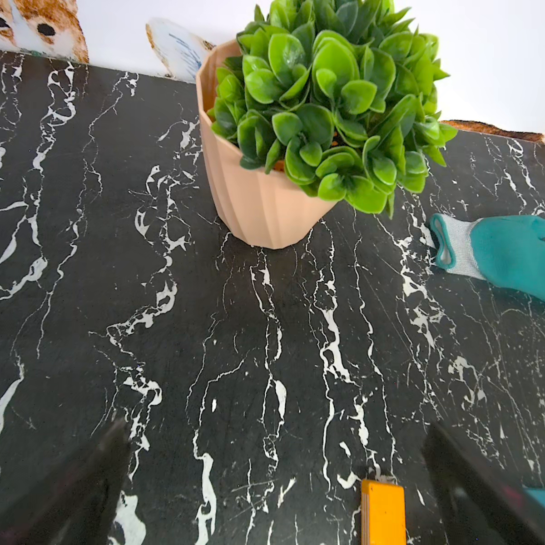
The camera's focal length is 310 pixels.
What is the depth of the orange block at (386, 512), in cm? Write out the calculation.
Physical span ≈ 3.3 cm
Edge pixels: (361, 512), (405, 512)
Span in pixels = 405 - 361 = 44 px
Distance from the camera = focal length × physical span / span in pixels = 310 × 3.3 / 44 = 23.2 cm
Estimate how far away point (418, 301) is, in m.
0.31
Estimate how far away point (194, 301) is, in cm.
26.6
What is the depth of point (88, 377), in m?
0.23
